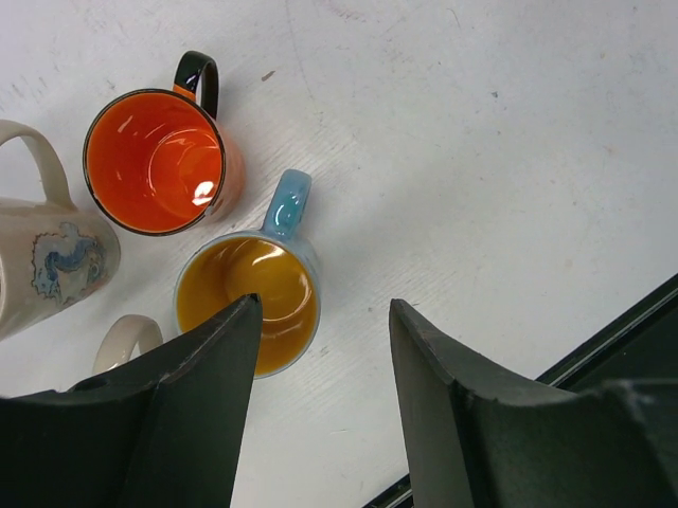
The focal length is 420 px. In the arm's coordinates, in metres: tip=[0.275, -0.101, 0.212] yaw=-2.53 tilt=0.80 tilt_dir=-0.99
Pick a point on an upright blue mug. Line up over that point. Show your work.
Upright blue mug: at (278, 301)
Where the gripper would land: (325, 259)
Gap right in the image ≈ -0.039 m
Gap up in the image ≈ -0.035 m
Image right, in the arm's axes = (cos(yaw), sin(yaw)) = (cos(-2.53), sin(-2.53)) = (-0.819, -0.574)
Image up, in the arm's axes = (-sin(yaw), cos(yaw)) = (0.574, -0.819)
Move = gap right · image right + gap up · image up = -0.039 · (-0.819, -0.574) + (-0.035) · (0.574, -0.819) = (0.012, 0.051) m
Goal = tip + move = (0.275, -0.101) + (0.012, 0.051) = (0.287, -0.050) m
Length of the move = √(0.012² + 0.051²) = 0.052 m
Lined up already (within 0.02 m)? 0.052 ≥ 0.02, so no
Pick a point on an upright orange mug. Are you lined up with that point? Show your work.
Upright orange mug: at (154, 159)
Where the gripper would land: (325, 259)
Gap right in the image ≈ -0.134 m
Gap up in the image ≈ 0.078 m
Image right, in the arm's axes = (cos(yaw), sin(yaw)) = (cos(-2.53), sin(-2.53)) = (-0.819, -0.574)
Image up, in the arm's axes = (-sin(yaw), cos(yaw)) = (0.574, -0.819)
Move = gap right · image right + gap up · image up = -0.134 · (-0.819, -0.574) + 0.078 · (0.574, -0.819) = (0.155, 0.013) m
Goal = tip + move = (0.275, -0.101) + (0.155, 0.013) = (0.430, -0.088) m
Length of the move = √(0.155² + 0.013²) = 0.156 m
Lined up (within 0.02 m)? 0.156 ≥ 0.02, so no
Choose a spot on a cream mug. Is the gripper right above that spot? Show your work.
Cream mug: at (53, 266)
Where the gripper would land: (325, 259)
Gap right in the image ≈ -0.161 m
Gap up in the image ≈ 0.003 m
Image right, in the arm's axes = (cos(yaw), sin(yaw)) = (cos(-2.53), sin(-2.53)) = (-0.819, -0.574)
Image up, in the arm's axes = (-sin(yaw), cos(yaw)) = (0.574, -0.819)
Move = gap right · image right + gap up · image up = -0.161 · (-0.819, -0.574) + 0.003 · (0.574, -0.819) = (0.134, 0.090) m
Goal = tip + move = (0.275, -0.101) + (0.134, 0.090) = (0.409, -0.011) m
Length of the move = √(0.134² + 0.090²) = 0.161 m
Lined up (within 0.02 m)? 0.161 ≥ 0.02, so no
